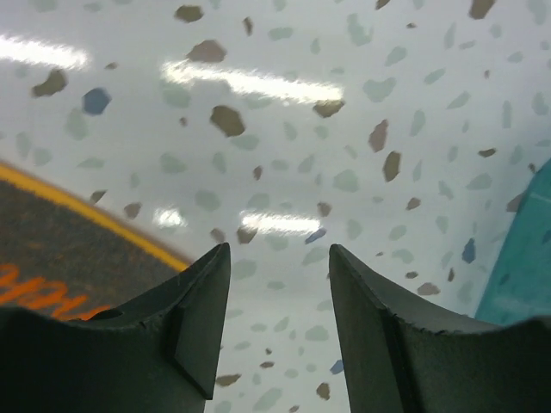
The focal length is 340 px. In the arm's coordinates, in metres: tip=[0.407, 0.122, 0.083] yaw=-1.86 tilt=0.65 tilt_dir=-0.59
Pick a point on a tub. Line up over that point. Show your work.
Tub: pixel (526, 258)
Where the gripper would land: (255, 211)
Error right in the picture ~ 0.207 m
Error up in the picture ~ -0.046 m
Picture right, in the arm's axes = (cos(yaw), sin(yaw)) = (cos(-1.86), sin(-1.86)) = (-0.285, -0.958)
Picture up, in the arm's axes = (-sin(yaw), cos(yaw)) = (0.958, -0.285)
Move = error right * picture right + error up * picture up = 0.207 * (-0.285, -0.958) + (-0.046) * (0.958, -0.285) = (-0.103, -0.185) m
New position = tip + move = (0.407, 0.122) + (-0.103, -0.185) = (0.304, -0.063) m
Length of the move = sqrt((-0.103)**2 + (-0.185)**2) = 0.212 m
Lined up already (within 0.02 m)? 0.212 >= 0.02, so no
